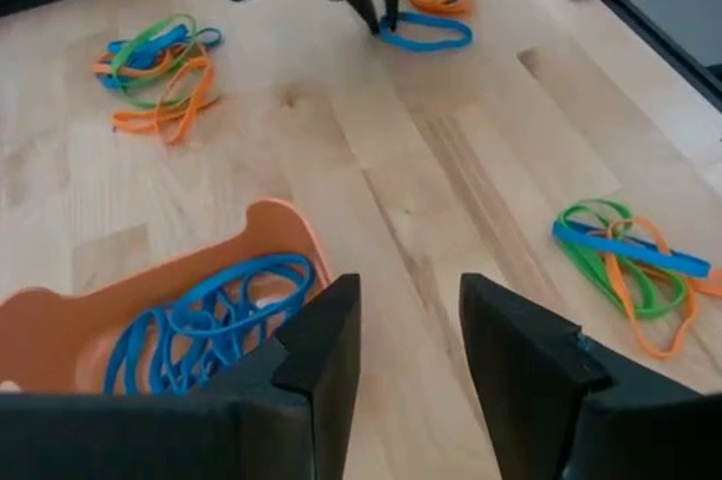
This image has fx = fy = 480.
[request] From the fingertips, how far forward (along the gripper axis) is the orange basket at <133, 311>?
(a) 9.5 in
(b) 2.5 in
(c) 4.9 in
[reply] (c) 4.9 in
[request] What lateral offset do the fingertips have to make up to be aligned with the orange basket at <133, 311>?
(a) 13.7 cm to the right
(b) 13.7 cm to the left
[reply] (b) 13.7 cm to the left
